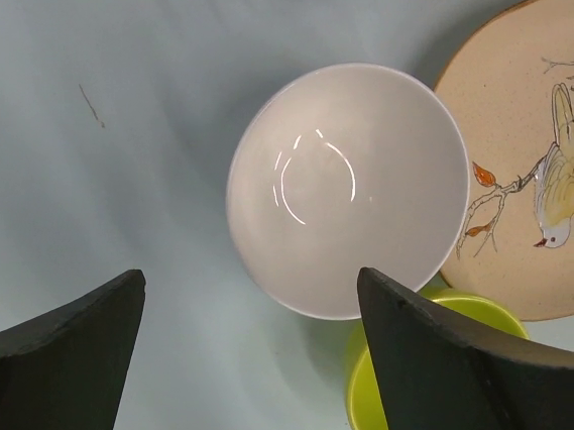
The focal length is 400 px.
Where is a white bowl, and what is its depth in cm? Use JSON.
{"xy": [348, 176], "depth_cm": 24.4}
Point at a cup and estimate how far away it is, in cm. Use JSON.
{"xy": [366, 418], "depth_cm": 23.1}
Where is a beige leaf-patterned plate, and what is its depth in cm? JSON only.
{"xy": [505, 88], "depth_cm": 23.4}
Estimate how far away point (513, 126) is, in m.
0.242
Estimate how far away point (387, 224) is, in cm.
22.9
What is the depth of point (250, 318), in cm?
25.7
